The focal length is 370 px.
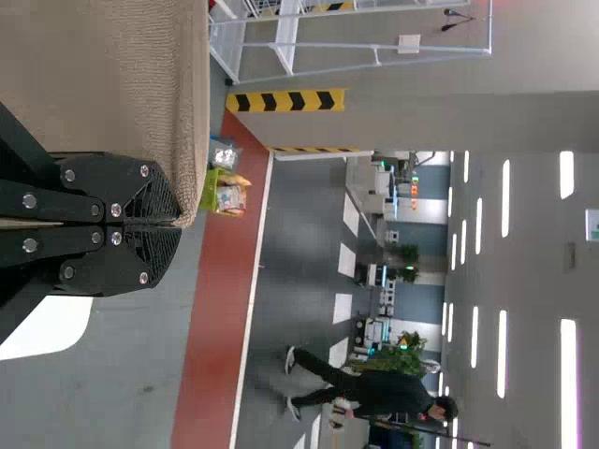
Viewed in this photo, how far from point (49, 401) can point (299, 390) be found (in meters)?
3.749

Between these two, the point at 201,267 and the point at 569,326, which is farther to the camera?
the point at 569,326

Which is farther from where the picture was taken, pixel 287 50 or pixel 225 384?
pixel 225 384

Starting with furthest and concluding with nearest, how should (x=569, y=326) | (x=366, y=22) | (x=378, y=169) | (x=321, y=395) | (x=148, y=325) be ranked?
(x=378, y=169) > (x=321, y=395) > (x=569, y=326) > (x=366, y=22) > (x=148, y=325)

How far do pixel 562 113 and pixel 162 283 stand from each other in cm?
242.4

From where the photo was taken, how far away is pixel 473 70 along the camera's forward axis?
6.650 ft

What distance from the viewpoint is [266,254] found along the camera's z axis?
333.3 centimetres

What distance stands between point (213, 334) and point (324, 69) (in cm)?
186.3

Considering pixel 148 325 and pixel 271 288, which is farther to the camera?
pixel 271 288

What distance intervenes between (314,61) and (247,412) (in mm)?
2837

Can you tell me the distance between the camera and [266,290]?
338.6cm

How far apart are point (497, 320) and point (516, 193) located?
216.4cm

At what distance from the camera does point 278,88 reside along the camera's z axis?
236.8cm

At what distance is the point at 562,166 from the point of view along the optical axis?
366.4 cm

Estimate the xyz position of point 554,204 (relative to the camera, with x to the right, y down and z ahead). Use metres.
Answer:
(2.720, -0.195, 3.963)

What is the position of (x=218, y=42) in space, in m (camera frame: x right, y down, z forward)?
(-0.504, -1.068, 2.170)

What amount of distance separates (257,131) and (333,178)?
314.1 cm

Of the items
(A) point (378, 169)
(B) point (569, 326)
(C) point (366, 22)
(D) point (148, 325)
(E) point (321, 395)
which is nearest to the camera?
(D) point (148, 325)

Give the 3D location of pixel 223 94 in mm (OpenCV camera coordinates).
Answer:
(-533, -852, 2434)

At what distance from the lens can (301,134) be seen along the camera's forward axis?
9.044ft

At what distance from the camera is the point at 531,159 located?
4920 millimetres

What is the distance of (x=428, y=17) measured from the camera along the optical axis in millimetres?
2179

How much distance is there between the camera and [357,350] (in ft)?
29.722
